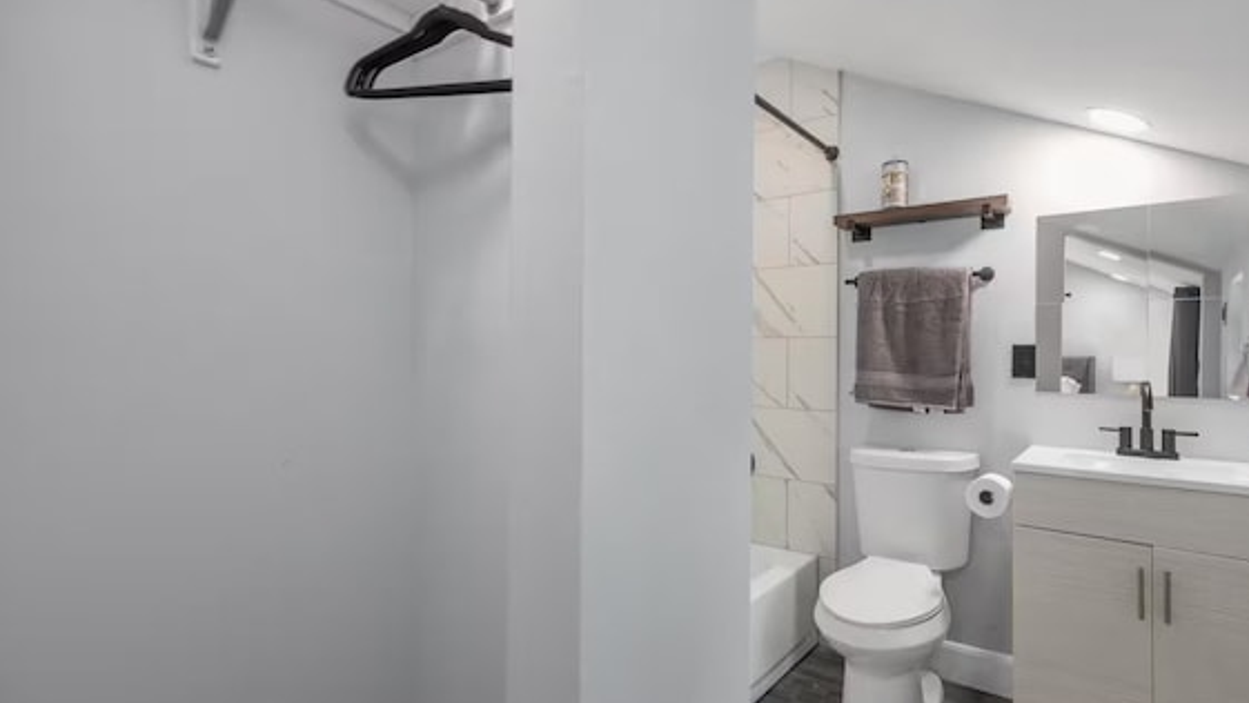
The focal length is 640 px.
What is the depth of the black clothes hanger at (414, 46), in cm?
120.1
